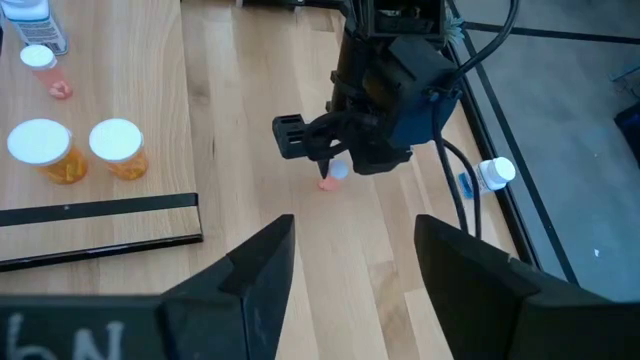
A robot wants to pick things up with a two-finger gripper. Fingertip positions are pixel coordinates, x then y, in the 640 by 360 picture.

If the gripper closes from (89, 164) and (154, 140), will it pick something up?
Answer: Yes

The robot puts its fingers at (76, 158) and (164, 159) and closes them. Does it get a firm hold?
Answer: No

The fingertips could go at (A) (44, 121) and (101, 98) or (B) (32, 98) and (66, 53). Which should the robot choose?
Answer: B

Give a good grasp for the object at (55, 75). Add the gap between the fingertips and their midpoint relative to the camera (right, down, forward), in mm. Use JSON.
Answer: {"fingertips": [[24, 82], [73, 67]], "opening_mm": 48, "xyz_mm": [-293, -108, 345]}

